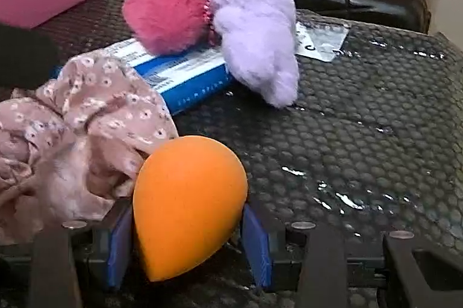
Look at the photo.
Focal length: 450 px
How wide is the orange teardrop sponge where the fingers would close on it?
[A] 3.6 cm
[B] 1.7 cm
[A]
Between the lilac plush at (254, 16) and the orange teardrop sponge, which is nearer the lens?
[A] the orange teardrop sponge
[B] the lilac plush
[A]
